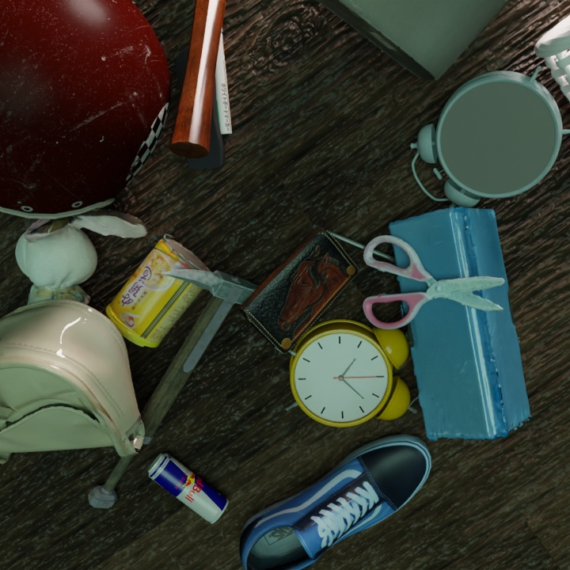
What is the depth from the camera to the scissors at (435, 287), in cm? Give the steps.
Edge pixels: (362, 306), (503, 308)
Physical span across the line of sight ≈ 13.8 cm
Span in pixels = √((503 − 362)² + (308 − 306)²) = 141 px
Focal length ≈ 730 px
Depth = focal length × physical span ÷ span in pixels = 730 × 13.8 ÷ 141 = 71.4 cm
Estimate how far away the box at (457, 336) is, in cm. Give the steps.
Edge pixels: (440, 209), (482, 439)
Physical span across the line of sight ≈ 24.4 cm
Span in pixels = √((482 − 440)² + (439 − 209)²) = 234 px
Depth = focal length × physical span ÷ span in pixels = 730 × 24.4 ÷ 234 = 76.1 cm
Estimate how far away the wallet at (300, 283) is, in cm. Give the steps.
Edge pixels: (339, 242), (261, 333)
Physical span across the line of sight ≈ 12.5 cm
Span in pixels = √((339 − 261)² + (333 − 242)²) = 120 px
Depth = focal length × physical span ÷ span in pixels = 730 × 12.5 ÷ 120 = 76.0 cm
